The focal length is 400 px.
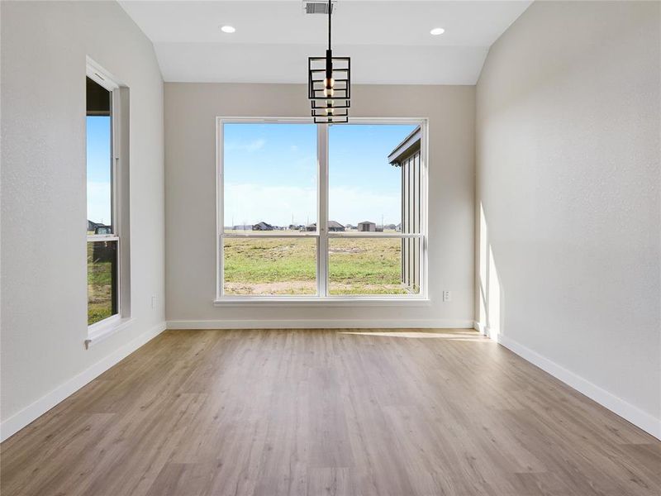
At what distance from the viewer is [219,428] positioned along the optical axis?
2.27 m

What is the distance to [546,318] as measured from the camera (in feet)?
10.9

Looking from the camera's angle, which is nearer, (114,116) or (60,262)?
(60,262)

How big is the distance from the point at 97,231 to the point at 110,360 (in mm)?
1092

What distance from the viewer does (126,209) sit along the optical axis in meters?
3.71

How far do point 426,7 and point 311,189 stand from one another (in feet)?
7.28

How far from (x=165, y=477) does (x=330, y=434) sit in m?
0.85

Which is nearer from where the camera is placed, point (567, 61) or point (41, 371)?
point (41, 371)

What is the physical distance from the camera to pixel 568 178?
9.96ft

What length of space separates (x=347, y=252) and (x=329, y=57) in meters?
2.53

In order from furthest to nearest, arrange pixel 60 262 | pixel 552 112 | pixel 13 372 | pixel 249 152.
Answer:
1. pixel 249 152
2. pixel 552 112
3. pixel 60 262
4. pixel 13 372

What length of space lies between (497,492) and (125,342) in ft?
10.7

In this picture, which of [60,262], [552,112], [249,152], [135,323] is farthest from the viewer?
[249,152]

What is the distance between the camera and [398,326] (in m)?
4.78

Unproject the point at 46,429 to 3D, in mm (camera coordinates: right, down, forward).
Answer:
(-1608, 1028, 2275)

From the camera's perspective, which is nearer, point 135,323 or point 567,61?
point 567,61

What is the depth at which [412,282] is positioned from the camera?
4.95m

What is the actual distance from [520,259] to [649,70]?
181cm

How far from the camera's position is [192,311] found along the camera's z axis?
4.73 meters

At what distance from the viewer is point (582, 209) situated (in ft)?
9.43

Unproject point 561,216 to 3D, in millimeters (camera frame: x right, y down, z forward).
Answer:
(1799, -248, 3129)

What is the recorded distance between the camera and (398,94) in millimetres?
4754

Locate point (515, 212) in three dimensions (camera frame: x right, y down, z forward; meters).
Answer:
(1.76, -0.34, 3.84)
